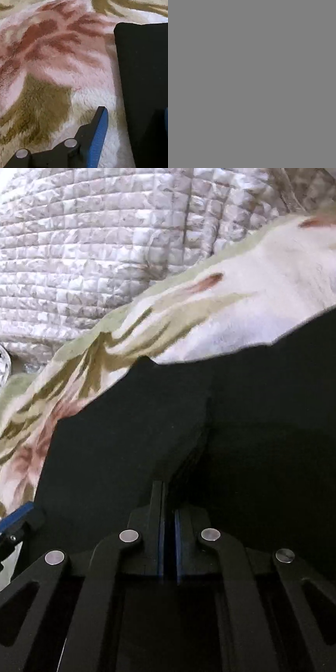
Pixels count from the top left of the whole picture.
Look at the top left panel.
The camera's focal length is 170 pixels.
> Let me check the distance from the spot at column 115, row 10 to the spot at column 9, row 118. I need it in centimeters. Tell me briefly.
~20.6 cm
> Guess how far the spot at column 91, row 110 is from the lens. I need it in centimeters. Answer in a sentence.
Its depth is about 13.5 cm.
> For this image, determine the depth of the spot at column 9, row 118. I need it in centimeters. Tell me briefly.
About 13.5 cm.
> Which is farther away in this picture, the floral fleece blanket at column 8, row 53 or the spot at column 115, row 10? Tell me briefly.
Farther: the spot at column 115, row 10
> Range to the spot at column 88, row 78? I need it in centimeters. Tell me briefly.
15.0 cm, roughly.
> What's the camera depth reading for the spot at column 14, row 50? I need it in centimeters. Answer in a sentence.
That's 18.5 cm.
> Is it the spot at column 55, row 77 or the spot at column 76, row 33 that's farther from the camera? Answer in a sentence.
The spot at column 76, row 33 is the farther one.
